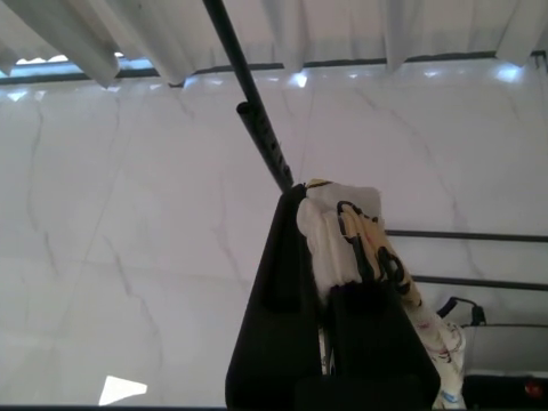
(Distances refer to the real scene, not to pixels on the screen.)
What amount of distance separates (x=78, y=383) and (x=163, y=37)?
1.322 meters

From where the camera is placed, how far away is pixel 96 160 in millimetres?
1624

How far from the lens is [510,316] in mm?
1011

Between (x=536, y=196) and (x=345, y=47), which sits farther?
(x=345, y=47)

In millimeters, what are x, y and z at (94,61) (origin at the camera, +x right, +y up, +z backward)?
(-813, 654, -1681)

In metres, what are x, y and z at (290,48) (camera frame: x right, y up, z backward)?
(0.065, 0.613, -1.450)

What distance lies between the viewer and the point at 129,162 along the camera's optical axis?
1577 millimetres

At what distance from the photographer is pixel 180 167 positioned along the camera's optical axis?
1.503 metres

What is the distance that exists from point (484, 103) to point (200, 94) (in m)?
1.129

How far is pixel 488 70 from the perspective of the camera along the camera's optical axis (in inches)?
52.62

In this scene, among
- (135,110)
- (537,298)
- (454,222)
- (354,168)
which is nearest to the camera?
(537,298)

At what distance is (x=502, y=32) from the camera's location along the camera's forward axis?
1.256 m

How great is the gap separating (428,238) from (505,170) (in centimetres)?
33.8

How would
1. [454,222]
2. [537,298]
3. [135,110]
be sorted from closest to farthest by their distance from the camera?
[537,298]
[454,222]
[135,110]

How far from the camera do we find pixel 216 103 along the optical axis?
1600 millimetres

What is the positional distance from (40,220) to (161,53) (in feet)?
2.848

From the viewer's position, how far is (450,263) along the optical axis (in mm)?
1106

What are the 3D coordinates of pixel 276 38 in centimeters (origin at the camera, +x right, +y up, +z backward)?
(1.2, 64.4, -142.9)

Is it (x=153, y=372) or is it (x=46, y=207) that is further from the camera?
(x=46, y=207)

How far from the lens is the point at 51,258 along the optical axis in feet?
4.825

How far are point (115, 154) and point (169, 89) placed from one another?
38.3cm

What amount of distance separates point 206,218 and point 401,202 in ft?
2.265

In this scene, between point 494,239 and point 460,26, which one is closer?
point 494,239
